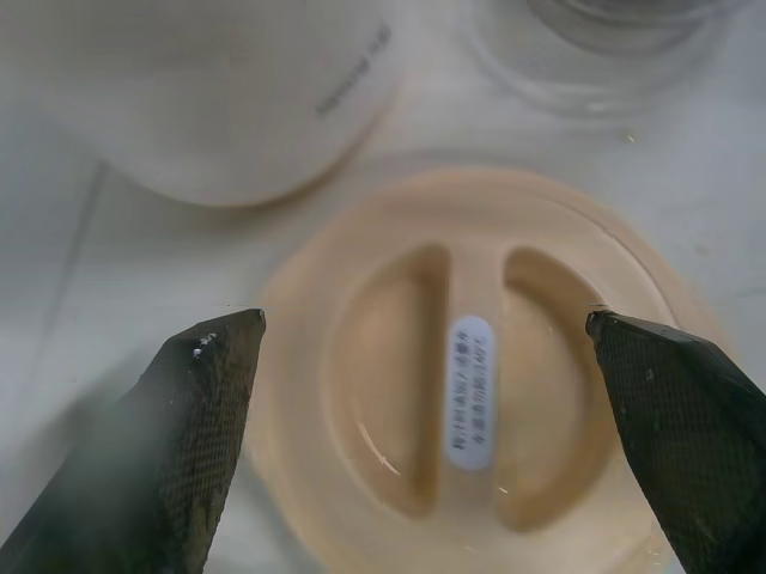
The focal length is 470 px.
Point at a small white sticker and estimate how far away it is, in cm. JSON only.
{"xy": [473, 391], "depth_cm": 12.3}
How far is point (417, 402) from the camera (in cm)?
13.3
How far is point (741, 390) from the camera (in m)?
0.06
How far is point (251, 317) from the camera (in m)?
0.09
